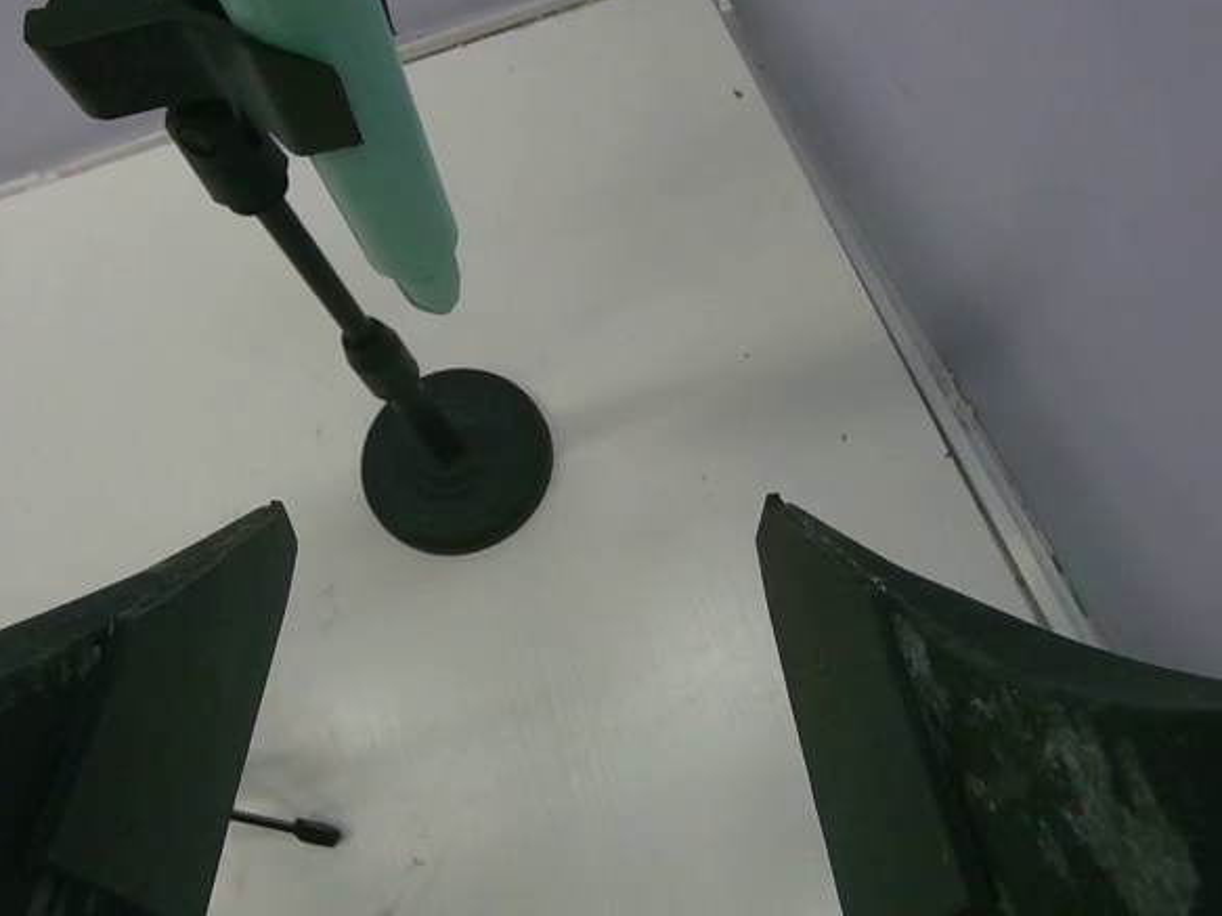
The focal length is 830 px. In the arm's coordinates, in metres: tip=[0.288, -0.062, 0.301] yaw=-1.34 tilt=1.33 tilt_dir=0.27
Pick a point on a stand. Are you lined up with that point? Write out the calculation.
Stand: at (135, 34)
Going straight down, the gripper lands at: (635, 709)
Error right in the image ≈ -0.088 m
Error up in the image ≈ 0.115 m
Image right, in the arm's axes = (cos(yaw), sin(yaw)) = (cos(-1.34), sin(-1.34)) = (0.229, -0.973)
Image up, in the arm's axes = (-sin(yaw), cos(yaw)) = (0.973, 0.229)
Move = error right * image right + error up * image up = -0.088 * (0.229, -0.973) + 0.115 * (0.973, 0.229) = (0.092, 0.112) m
New position = tip + move = (0.288, -0.062) + (0.092, 0.112) = (0.380, 0.050) m
Distance to move = sqrt(0.092^2 + 0.112^2) = 0.145 m
Lined up (within 0.02 m)? 0.145 >= 0.02, so no
